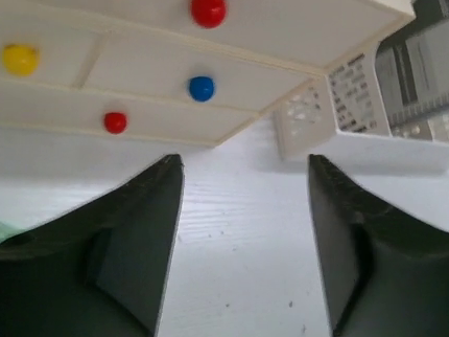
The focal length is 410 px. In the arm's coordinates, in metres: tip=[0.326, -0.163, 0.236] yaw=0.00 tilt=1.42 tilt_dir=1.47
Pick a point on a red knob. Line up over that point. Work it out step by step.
Red knob: pixel (209, 4)
Going straight down, the gripper lands at: (91, 255)
Offset right in the image ≈ -0.010 m, ignoring height (the point only appears right of the landing spot because of the viewpoint)
Offset up in the image ≈ 0.086 m
Image right, in the arm's axes = (cos(yaw), sin(yaw)) = (cos(0.00), sin(0.00)) = (1.000, 0.000)
Image up, in the arm's axes = (-sin(yaw), cos(yaw)) = (0.000, 1.000)
Move = offset right × image right + offset up × image up = -0.010 × (1.000, 0.000) + 0.086 × (0.000, 1.000) = (-0.010, 0.086) m
Target = tip + move = (0.326, -0.163) + (-0.010, 0.086) = (0.316, -0.077) m
Length of the move = √((-0.010)² + 0.086²) = 0.087 m
Lined up to begin with (within 0.02 m)? 0.087 ≥ 0.02, so no
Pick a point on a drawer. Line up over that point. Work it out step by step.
Drawer: pixel (12, 104)
Going straight down, the gripper lands at: (91, 255)
Offset right in the image ≈ -0.081 m
Offset up in the image ≈ 0.086 m
Image right, in the arm's axes = (cos(yaw), sin(yaw)) = (cos(0.00), sin(0.00)) = (1.000, 0.000)
Image up, in the arm's axes = (-sin(yaw), cos(yaw)) = (0.000, 1.000)
Move = offset right × image right + offset up × image up = -0.081 × (1.000, 0.000) + 0.086 × (0.000, 1.000) = (-0.081, 0.086) m
Target = tip + move = (0.326, -0.163) + (-0.081, 0.086) = (0.245, -0.077) m
Length of the move = √((-0.081)² + 0.086²) = 0.118 m
Lined up to begin with (within 0.02 m)? 0.118 ≥ 0.02, so no
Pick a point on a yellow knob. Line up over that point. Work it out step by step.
Yellow knob: pixel (19, 57)
Going straight down, the gripper lands at: (91, 255)
Offset right in the image ≈ -0.082 m
Offset up in the image ≈ 0.076 m
Image right, in the arm's axes = (cos(yaw), sin(yaw)) = (cos(0.00), sin(0.00)) = (1.000, 0.000)
Image up, in the arm's axes = (-sin(yaw), cos(yaw)) = (0.000, 1.000)
Move = offset right × image right + offset up × image up = -0.082 × (1.000, 0.000) + 0.076 × (0.000, 1.000) = (-0.082, 0.076) m
Target = tip + move = (0.326, -0.163) + (-0.082, 0.076) = (0.244, -0.087) m
Length of the move = √((-0.082)² + 0.076²) = 0.112 m
Lined up to begin with (within 0.02 m)? 0.112 ≥ 0.02, so no
